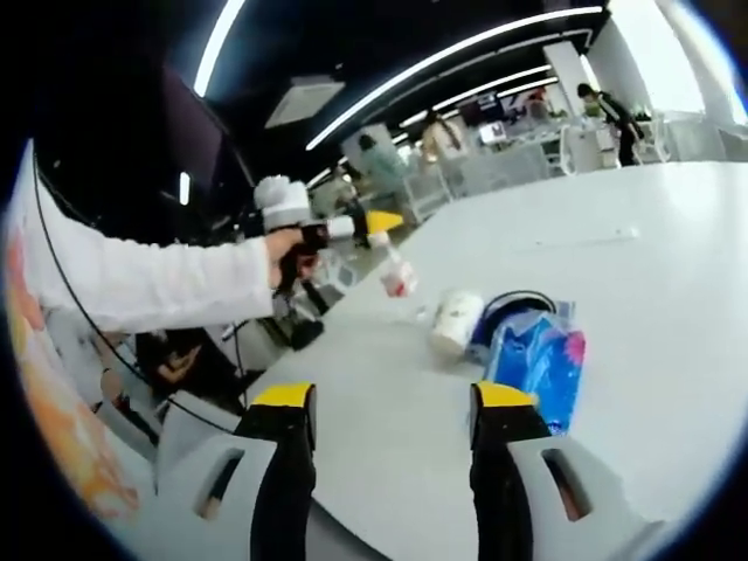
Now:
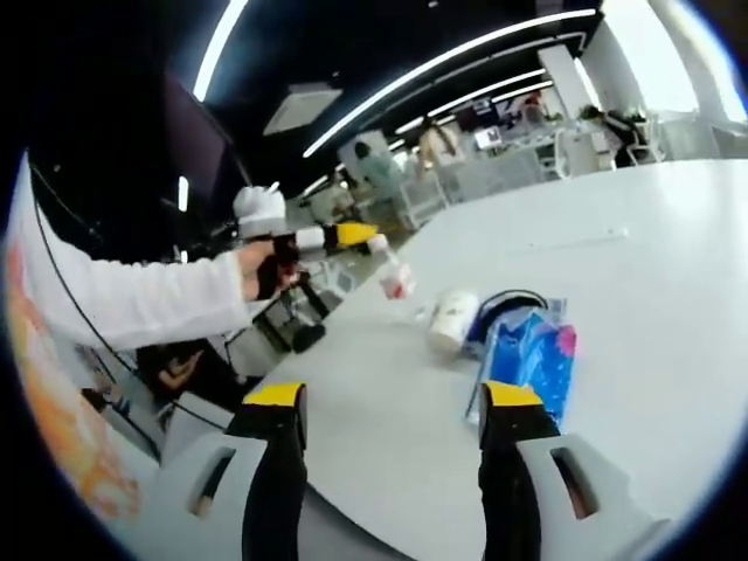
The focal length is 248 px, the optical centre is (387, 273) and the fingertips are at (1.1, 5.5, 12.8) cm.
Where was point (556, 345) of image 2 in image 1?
[564, 352]
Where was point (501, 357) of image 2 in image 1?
[507, 363]
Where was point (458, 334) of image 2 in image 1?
[462, 337]
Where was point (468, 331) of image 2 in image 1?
[472, 333]
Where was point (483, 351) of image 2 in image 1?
[487, 355]
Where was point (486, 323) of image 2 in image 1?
[491, 325]
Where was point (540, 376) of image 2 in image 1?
[547, 384]
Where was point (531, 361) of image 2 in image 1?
[538, 369]
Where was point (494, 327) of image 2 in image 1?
[500, 331]
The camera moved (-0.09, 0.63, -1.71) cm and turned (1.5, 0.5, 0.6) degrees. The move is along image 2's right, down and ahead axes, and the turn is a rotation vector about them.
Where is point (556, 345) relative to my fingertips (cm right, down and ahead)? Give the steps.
In image 1: (564, 352)
Lens distortion: too large to triangulate
Depth by eye ≈ 22.0 cm
Right of the camera ≈ 18.7 cm
Down from the camera ≈ 8.0 cm
From the fingertips = (right, down, depth) − fingertips = (18.7, 8.0, 22.0) − (1.1, 5.5, 12.8) = (17.6, 2.5, 9.2) cm
Is that point where the fingertips would close? no
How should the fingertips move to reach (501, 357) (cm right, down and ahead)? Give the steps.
In image 1: (507, 363)
Lens distortion: too large to triangulate
Depth by eye ≈ 24.7 cm
Right of the camera ≈ 12.9 cm
Down from the camera ≈ 9.4 cm
From the fingertips = (right, down, depth) − fingertips = (12.9, 9.4, 24.7) − (1.1, 5.5, 12.8) = (11.8, 3.9, 11.9) cm
Is that point where the fingertips would close? no
